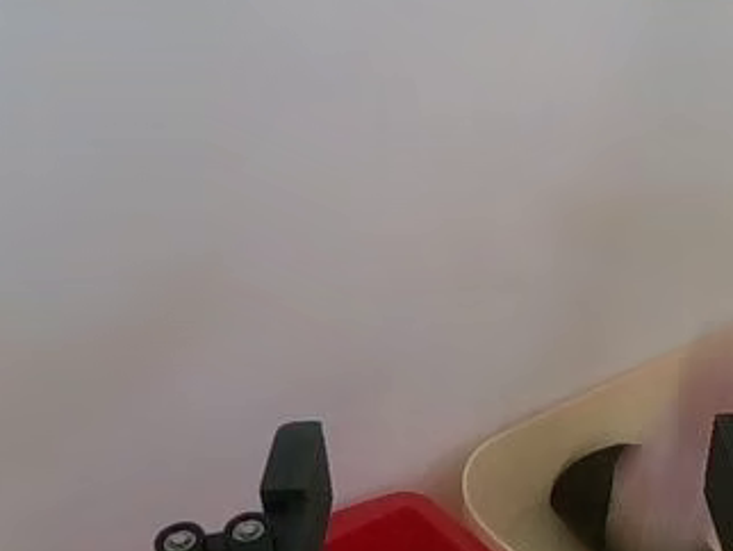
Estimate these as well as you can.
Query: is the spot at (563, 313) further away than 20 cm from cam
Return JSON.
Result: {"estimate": true}
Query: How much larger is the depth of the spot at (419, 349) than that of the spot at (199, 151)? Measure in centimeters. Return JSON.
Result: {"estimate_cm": 9.2}
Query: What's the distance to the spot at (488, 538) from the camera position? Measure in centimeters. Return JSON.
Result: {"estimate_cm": 37.8}
